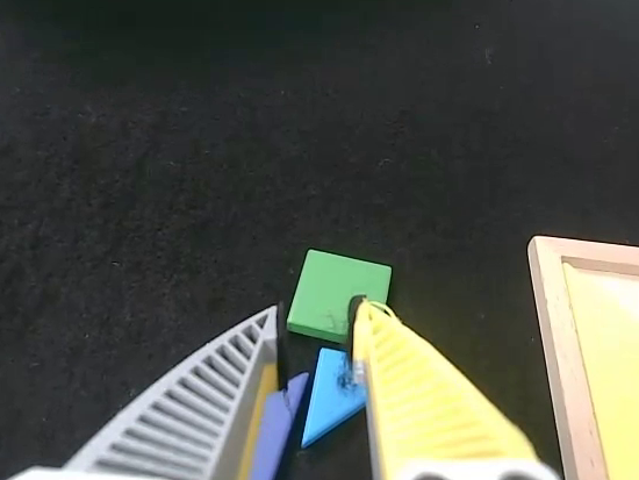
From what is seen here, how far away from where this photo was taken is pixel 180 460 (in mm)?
87

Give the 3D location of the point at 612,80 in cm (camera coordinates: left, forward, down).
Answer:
(-16.7, 30.3, -9.1)

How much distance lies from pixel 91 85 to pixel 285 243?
14.1 cm

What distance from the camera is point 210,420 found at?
0.10m

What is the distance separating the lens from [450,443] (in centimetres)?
8.6

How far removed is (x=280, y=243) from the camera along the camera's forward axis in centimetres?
22.4

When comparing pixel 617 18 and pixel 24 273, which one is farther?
pixel 617 18

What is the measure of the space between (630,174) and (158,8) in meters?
0.28

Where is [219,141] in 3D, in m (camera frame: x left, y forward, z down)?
(0.049, 0.256, -0.048)

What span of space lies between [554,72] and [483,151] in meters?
0.08

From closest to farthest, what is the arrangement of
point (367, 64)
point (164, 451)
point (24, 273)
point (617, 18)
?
point (164, 451) → point (24, 273) → point (367, 64) → point (617, 18)

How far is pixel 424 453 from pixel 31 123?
246mm

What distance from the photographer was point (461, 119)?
277 mm

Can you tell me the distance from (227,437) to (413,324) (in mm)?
125

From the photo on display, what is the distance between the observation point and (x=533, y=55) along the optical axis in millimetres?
314

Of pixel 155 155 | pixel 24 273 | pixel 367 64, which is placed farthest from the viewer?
pixel 367 64

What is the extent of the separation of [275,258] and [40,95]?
0.15m

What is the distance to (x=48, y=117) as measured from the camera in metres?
0.26

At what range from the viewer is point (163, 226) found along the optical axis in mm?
224

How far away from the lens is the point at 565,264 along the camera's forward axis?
225mm

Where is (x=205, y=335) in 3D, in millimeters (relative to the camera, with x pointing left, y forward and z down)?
(43, 198, 36)

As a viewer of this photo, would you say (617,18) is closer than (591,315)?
No
